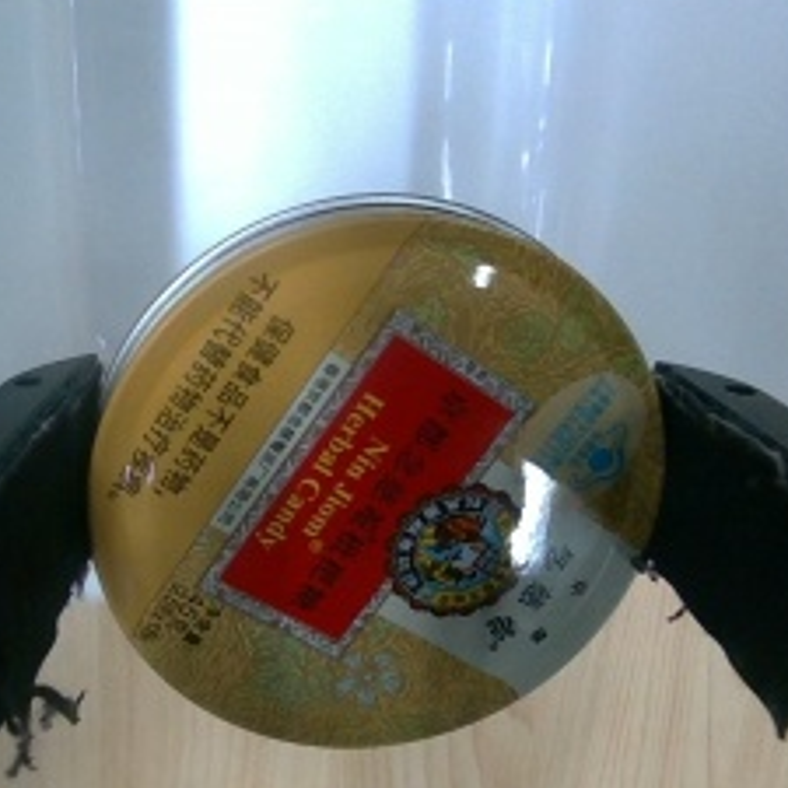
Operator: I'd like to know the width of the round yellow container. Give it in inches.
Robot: 2.6in.
